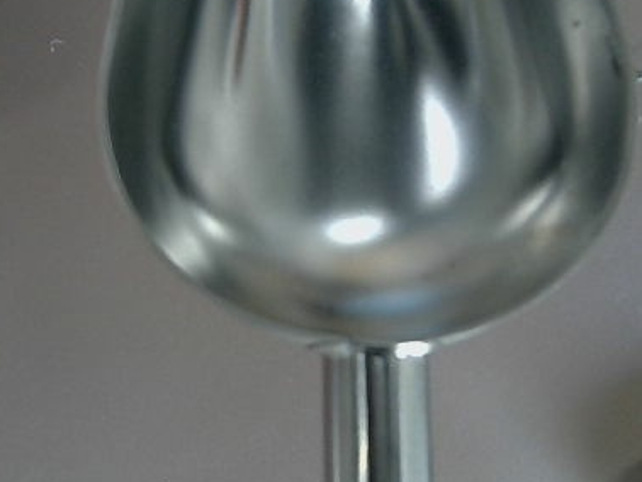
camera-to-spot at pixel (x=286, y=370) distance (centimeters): 37
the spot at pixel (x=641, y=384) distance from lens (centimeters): 41
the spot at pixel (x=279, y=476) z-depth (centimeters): 39
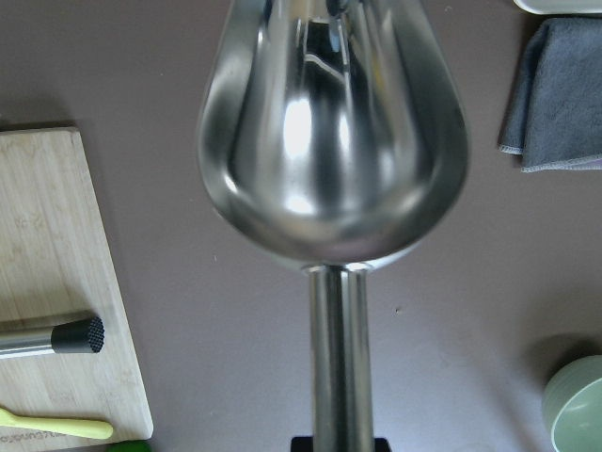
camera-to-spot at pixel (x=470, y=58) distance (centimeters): 36
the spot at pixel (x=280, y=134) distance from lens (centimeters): 10
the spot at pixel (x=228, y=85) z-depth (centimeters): 11
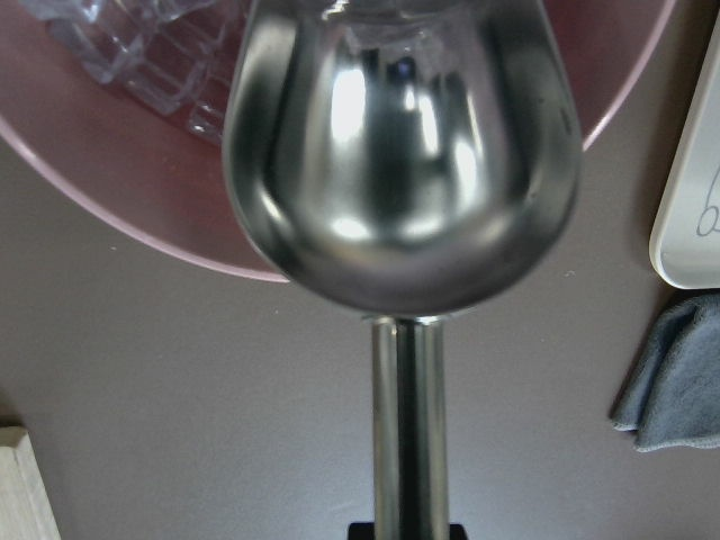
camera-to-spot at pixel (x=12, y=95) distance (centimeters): 15
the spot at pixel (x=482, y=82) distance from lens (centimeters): 14
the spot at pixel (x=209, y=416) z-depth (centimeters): 30
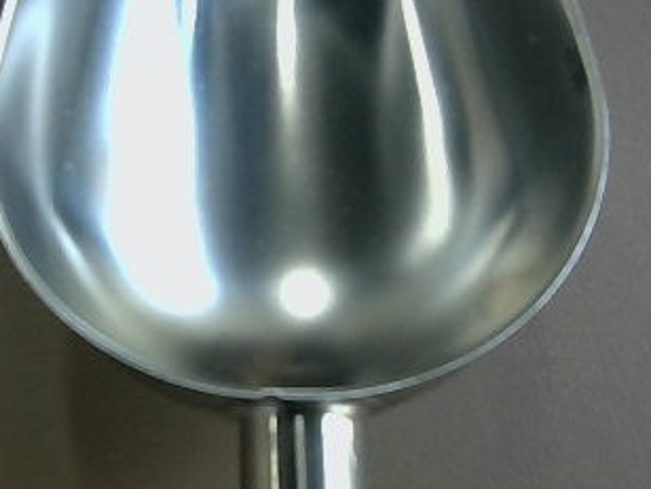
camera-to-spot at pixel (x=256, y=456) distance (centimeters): 12
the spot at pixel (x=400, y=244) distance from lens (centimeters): 17
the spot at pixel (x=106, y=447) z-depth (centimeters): 19
